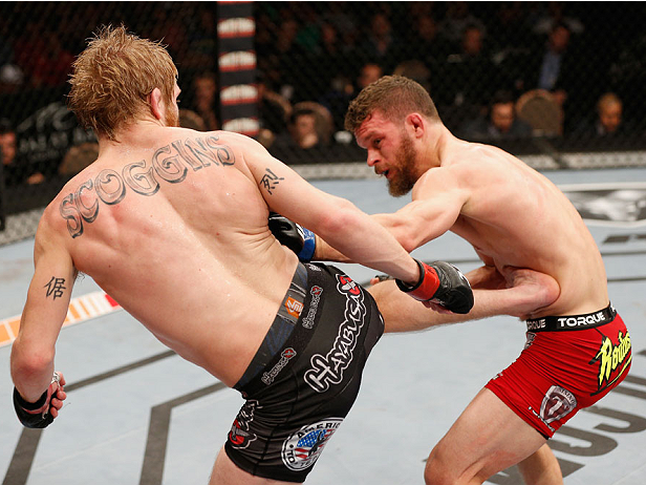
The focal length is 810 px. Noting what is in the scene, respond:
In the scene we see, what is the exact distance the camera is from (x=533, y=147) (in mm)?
7290

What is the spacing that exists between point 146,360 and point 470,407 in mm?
2053

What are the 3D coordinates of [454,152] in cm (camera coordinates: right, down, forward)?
(41, -28, 252)

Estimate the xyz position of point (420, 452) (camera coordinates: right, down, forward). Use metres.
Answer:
(0.36, 0.79, 3.01)

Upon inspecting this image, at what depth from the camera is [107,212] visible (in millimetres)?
1824

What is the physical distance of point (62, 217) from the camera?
1822 millimetres

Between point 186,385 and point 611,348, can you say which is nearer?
point 611,348

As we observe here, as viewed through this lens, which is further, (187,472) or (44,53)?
(44,53)

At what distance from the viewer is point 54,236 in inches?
72.2

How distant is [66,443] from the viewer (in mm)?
3158

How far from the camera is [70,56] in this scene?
7363 mm

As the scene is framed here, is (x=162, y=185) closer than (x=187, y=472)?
Yes

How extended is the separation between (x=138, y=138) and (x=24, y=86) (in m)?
5.44

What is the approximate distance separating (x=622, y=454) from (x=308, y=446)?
4.88 feet

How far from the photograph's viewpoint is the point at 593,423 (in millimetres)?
3193

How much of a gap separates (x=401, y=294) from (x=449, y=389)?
110 cm

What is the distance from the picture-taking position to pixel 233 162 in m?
1.86

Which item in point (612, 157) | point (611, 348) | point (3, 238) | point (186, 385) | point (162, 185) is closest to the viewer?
point (162, 185)

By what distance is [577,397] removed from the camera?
7.70 ft

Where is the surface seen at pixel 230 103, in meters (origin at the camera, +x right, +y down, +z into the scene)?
(-0.68, -1.02, 5.88)

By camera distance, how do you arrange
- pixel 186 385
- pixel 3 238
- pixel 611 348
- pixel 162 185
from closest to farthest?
pixel 162 185
pixel 611 348
pixel 186 385
pixel 3 238

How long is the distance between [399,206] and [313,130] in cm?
151

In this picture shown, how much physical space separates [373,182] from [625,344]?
185 inches
